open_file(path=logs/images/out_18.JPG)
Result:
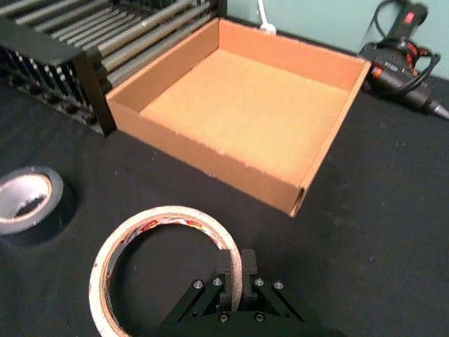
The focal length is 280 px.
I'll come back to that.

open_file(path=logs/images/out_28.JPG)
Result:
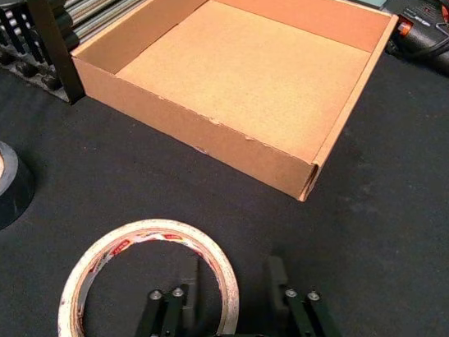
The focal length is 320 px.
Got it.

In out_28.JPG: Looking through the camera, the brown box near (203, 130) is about 21.3 cm away.
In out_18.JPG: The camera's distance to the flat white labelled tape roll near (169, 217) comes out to 19.8 cm.
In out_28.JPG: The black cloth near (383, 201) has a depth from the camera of 21.5 cm.
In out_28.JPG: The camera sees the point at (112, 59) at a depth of 27.3 cm.
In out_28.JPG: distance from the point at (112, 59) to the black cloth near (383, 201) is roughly 23.8 cm
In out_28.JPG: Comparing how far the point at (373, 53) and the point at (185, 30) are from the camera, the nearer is the point at (373, 53).
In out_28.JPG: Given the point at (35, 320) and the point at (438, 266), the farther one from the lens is the point at (438, 266).
